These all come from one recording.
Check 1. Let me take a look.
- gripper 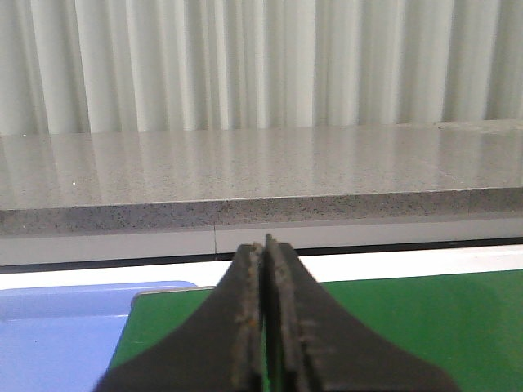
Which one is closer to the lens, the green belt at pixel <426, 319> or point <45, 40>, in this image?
The green belt at pixel <426, 319> sits closer.

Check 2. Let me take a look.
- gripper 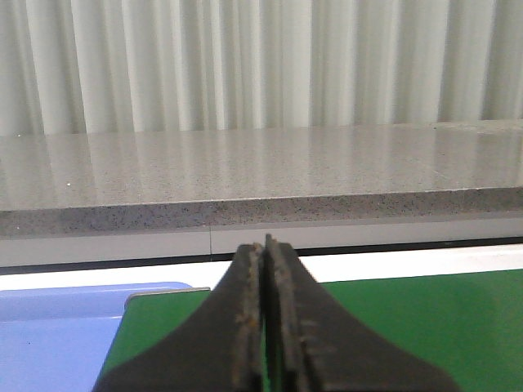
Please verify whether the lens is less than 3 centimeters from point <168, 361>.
No

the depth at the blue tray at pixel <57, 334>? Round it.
It's roughly 44 centimeters from the lens.

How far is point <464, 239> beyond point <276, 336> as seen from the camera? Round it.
It's 54 centimeters deeper.

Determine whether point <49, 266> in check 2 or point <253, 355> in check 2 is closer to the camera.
Point <253, 355> in check 2, I think.

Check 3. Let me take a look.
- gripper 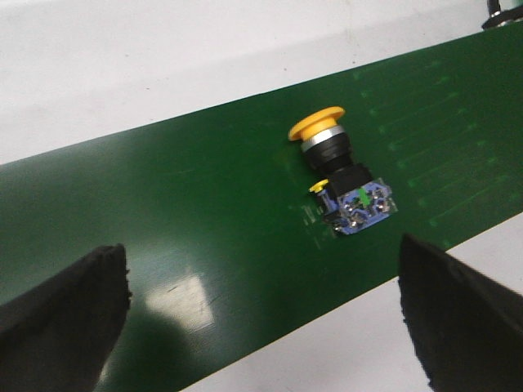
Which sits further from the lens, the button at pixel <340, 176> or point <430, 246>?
It would be the button at pixel <340, 176>.

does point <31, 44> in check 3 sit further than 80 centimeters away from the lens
No

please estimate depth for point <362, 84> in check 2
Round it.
107 centimeters from the camera.

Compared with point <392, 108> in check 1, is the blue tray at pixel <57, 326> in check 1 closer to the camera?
Yes

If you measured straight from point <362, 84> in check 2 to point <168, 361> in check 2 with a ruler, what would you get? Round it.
approx 108 centimeters

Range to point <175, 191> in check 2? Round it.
Its depth is about 61 centimeters.

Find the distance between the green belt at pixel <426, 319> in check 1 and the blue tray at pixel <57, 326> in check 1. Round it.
About 39 centimeters, straight-line.

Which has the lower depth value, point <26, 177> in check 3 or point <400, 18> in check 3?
Point <26, 177> in check 3, by the look of it.

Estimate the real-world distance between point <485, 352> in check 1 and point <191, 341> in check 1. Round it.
It's about 31 centimeters.

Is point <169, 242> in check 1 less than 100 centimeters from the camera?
Yes

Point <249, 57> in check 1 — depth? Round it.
105 centimeters, roughly.

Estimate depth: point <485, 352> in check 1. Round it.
I'd say 30 centimeters.

